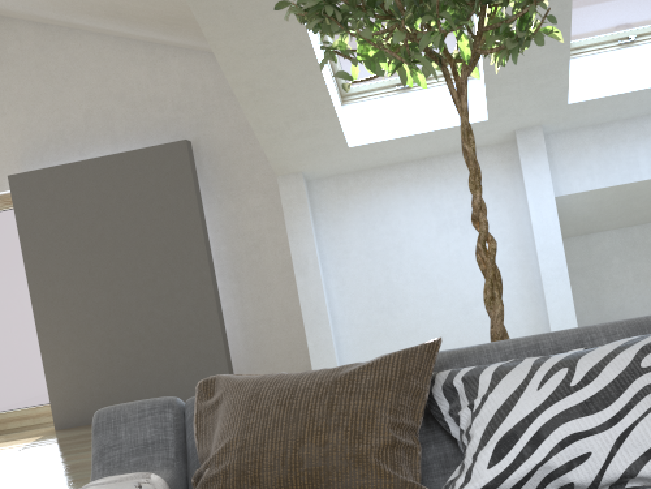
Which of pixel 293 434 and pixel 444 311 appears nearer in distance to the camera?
pixel 293 434

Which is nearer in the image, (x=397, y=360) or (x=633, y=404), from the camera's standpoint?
(x=633, y=404)

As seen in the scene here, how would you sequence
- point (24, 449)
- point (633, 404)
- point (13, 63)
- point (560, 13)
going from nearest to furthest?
point (633, 404) < point (560, 13) < point (24, 449) < point (13, 63)

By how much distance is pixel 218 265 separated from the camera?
10.1 metres

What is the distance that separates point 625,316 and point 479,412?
7.77 m

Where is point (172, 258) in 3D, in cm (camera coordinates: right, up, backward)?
(-130, -12, -981)

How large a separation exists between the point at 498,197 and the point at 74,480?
13.3 ft

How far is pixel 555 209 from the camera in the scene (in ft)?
28.7

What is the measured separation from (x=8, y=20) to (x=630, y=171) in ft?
18.1

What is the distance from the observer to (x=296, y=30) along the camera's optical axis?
720 cm

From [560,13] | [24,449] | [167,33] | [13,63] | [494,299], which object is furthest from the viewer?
[13,63]

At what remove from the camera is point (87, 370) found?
9.90 meters

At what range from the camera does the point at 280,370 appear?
10.0 meters

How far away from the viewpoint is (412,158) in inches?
355

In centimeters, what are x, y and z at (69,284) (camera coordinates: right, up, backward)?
(-220, -35, -992)

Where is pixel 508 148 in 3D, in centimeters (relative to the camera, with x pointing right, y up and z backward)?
(141, 74, -896)

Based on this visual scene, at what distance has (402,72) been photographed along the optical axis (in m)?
3.01

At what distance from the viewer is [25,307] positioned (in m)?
10.5

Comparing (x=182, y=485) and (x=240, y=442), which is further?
(x=182, y=485)

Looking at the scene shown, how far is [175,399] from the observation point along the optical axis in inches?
102

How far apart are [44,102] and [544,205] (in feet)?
14.8

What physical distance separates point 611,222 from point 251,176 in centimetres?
306

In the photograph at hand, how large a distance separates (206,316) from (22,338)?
1.92 metres
